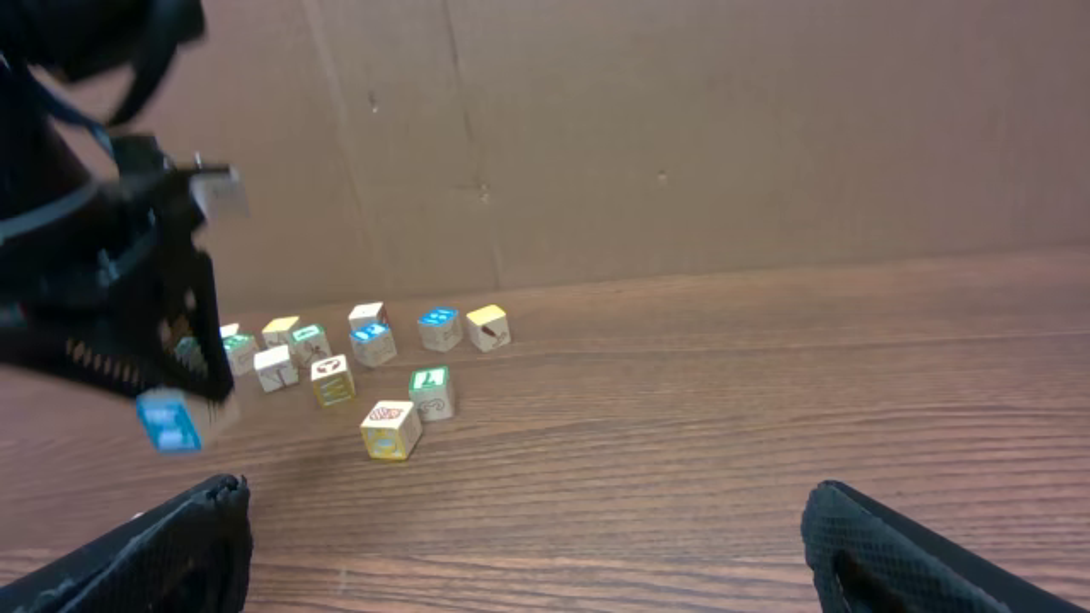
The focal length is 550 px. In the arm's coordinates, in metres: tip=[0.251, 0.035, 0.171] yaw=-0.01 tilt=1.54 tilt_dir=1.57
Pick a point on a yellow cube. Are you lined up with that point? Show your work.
Yellow cube: pixel (392, 428)
Spot straight below the gripper: below the picture
Gap right in the picture ≈ -0.130 m
Gap up in the picture ≈ 0.240 m
Picture right, in the arm's axes = (cos(yaw), sin(yaw)) = (cos(-0.01), sin(-0.01)) = (1.000, -0.010)
Picture up, in the arm's axes = (-sin(yaw), cos(yaw)) = (0.010, 1.000)
Move = gap right × picture right + gap up × picture up = -0.130 × (1.000, -0.010) + 0.240 × (0.010, 1.000) = (-0.128, 0.241) m
Goal = tip + move = (0.251, 0.035) + (-0.128, 0.241) = (0.123, 0.276) m
Distance to move = √((-0.128)² + 0.241²) = 0.273 m
Lined up (within 0.02 m)? 0.273 ≥ 0.02, so no
